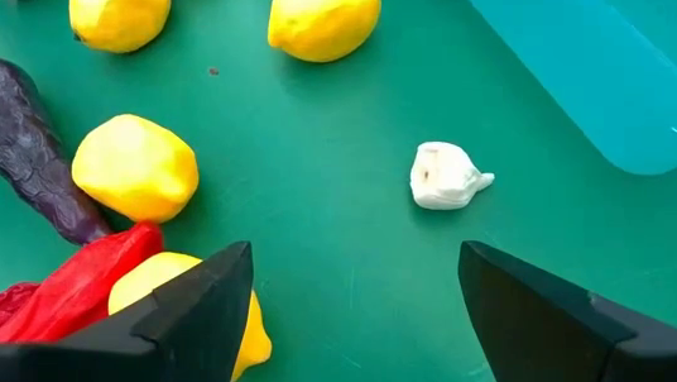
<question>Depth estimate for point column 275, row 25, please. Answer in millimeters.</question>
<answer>239 millimeters.</answer>
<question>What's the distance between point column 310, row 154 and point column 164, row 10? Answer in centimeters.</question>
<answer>14.8 centimeters.</answer>
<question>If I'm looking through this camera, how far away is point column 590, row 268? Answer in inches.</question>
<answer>8.0 inches.</answer>
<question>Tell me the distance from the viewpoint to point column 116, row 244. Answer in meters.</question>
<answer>0.191 meters.</answer>
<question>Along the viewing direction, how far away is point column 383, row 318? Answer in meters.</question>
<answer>0.203 meters.</answer>
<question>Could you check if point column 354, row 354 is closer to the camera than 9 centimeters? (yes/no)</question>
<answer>No.</answer>
